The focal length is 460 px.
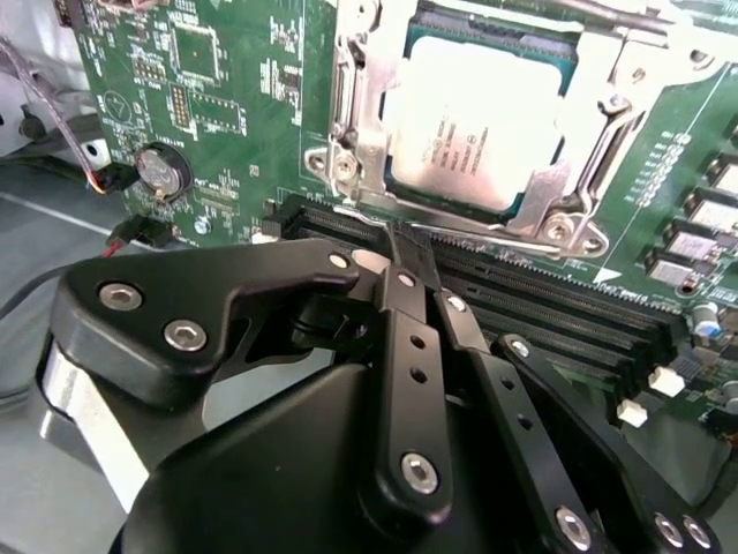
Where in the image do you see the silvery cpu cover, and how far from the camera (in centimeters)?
(360, 139), 14.0 centimeters

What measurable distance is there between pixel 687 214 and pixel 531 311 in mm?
57

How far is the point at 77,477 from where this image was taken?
13.7cm

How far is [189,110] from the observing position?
16.4 centimetres

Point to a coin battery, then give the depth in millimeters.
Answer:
(163, 172), 180 millimeters

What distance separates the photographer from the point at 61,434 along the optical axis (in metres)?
0.073

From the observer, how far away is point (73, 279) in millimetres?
70

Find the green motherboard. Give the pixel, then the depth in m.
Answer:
(232,81), 0.150 m

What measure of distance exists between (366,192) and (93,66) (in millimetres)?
113

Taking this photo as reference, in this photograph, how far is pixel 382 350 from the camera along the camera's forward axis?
0.091 meters

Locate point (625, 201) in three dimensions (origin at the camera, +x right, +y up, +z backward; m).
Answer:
(0.074, 0.021, -0.130)

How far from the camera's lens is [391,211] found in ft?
0.522

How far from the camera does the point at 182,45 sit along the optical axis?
0.487 ft

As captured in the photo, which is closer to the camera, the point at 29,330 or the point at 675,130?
the point at 675,130

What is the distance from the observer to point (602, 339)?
0.160 metres

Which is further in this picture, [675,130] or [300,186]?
[300,186]

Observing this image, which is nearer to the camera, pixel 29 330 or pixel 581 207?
pixel 581 207

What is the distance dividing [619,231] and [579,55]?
5.5cm

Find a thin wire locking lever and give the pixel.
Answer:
(507,239)

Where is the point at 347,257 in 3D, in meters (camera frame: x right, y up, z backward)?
(-0.005, 0.004, -0.118)

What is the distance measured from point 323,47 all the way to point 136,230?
0.391 feet
